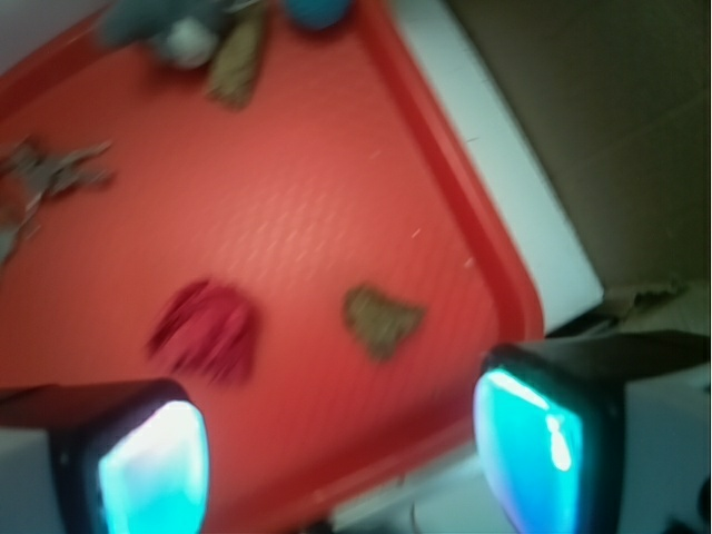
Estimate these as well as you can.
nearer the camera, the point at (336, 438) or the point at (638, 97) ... point at (638, 97)
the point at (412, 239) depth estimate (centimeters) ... 19.7
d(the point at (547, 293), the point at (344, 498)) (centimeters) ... 15.4
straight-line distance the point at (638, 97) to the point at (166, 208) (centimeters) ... 22.8
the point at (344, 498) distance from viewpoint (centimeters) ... 17.4
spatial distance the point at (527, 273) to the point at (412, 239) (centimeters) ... 6.0
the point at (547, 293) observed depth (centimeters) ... 20.2
